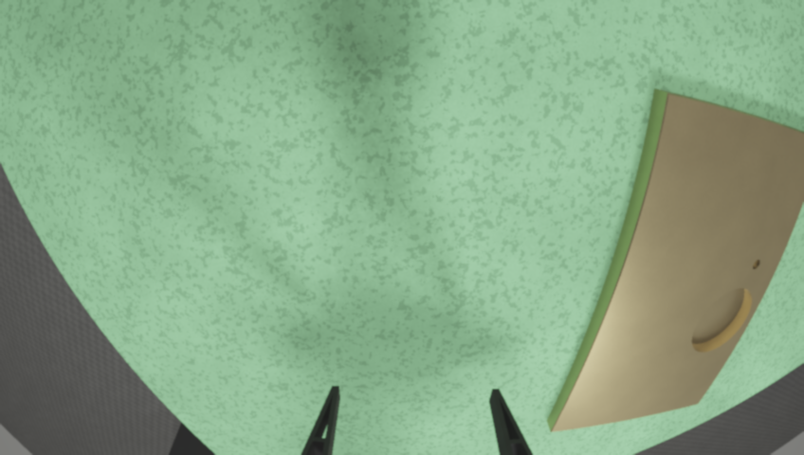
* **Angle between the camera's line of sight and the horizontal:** 62°
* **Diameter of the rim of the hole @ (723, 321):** 4cm
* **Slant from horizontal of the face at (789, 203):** 0°
